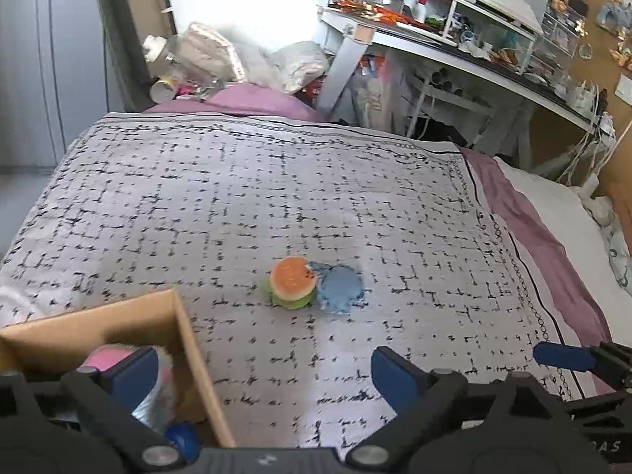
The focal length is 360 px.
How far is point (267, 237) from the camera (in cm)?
45.4
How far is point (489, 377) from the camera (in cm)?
33.0
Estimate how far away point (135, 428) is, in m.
0.067
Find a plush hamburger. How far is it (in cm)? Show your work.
Location: (292, 281)
Edge pixels: (292, 256), (292, 309)
Apparent size = 309 - 256 = 53 px
Real size ≈ 5.7 cm
Distance from the camera = focal length * real size / apparent size = 360 * 5.7 / 53 = 38.7 cm
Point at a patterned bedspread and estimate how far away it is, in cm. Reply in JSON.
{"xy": [190, 203], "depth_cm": 48.3}
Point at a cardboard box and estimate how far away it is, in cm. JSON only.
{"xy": [57, 344], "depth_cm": 24.5}
